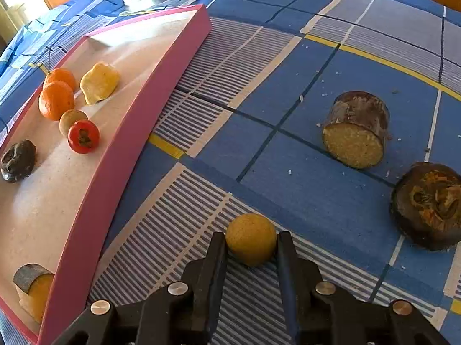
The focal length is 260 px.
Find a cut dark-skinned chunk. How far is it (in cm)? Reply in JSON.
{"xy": [357, 134], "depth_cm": 12.1}
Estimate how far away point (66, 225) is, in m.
0.145
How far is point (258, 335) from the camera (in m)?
0.103
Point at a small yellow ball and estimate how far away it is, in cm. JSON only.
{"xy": [251, 245], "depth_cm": 11.1}
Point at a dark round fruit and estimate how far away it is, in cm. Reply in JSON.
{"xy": [431, 205], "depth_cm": 10.0}
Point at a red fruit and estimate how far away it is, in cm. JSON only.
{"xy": [83, 136], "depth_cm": 15.6}
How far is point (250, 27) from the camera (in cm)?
22.9
